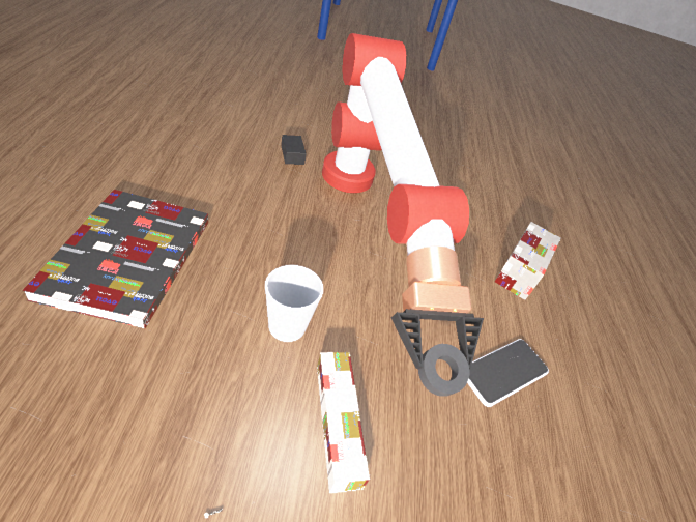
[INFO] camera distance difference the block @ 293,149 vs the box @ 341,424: 0.413 meters
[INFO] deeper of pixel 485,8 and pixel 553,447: pixel 485,8
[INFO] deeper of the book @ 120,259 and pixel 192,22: pixel 192,22
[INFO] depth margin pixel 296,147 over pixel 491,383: 0.301 meters
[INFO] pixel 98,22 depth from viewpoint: 1.280 meters
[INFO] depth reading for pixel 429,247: 0.623 meters
